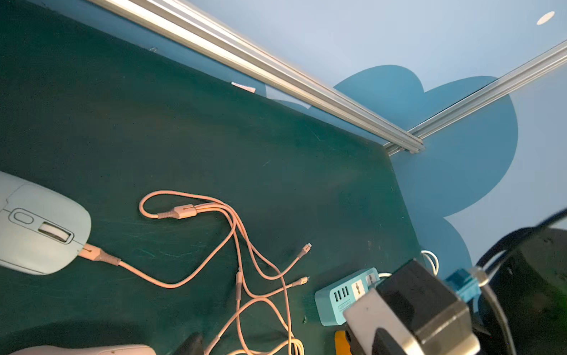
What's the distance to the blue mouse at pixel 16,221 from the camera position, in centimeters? approximately 17.2 centimeters
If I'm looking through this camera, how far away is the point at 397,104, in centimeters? approximately 60.6 centimeters
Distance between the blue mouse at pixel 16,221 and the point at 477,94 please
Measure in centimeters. approximately 85.4 centimeters
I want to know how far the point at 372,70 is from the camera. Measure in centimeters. approximately 49.3 centimeters
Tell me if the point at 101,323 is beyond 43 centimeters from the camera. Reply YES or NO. NO
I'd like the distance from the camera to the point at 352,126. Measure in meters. approximately 0.622 meters
